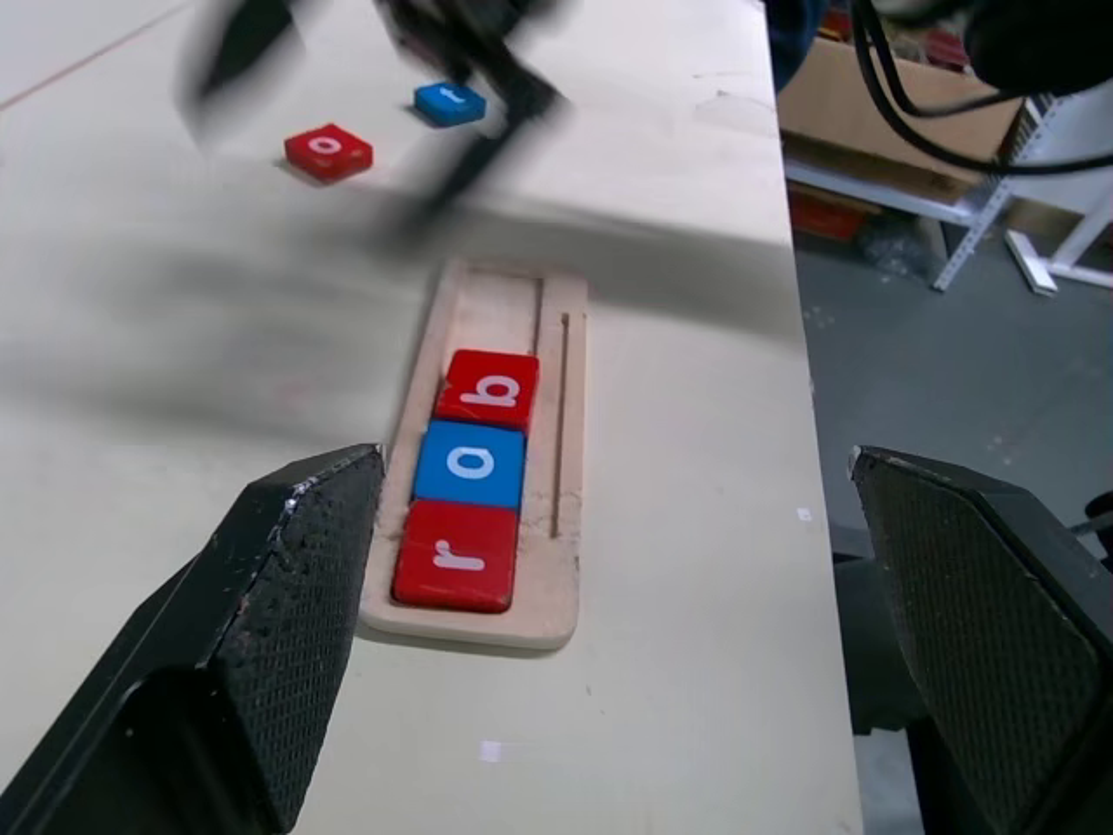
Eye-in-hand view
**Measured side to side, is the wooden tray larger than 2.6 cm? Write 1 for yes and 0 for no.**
1

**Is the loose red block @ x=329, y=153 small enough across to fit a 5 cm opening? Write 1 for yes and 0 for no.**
1

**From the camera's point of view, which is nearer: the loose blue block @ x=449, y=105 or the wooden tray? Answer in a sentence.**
Between the loose blue block @ x=449, y=105 and the wooden tray, the one closer to the camera is the wooden tray.

